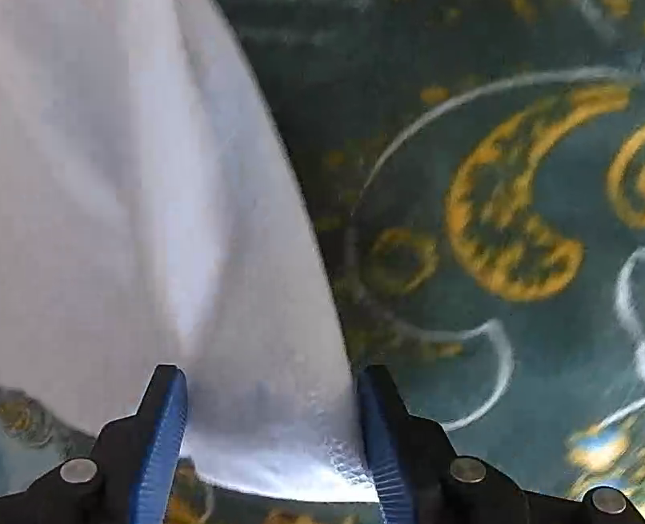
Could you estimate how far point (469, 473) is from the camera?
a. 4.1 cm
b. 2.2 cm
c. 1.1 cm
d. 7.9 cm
d
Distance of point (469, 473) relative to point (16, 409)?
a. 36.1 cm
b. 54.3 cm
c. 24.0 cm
c
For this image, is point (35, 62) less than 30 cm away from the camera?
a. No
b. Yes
b
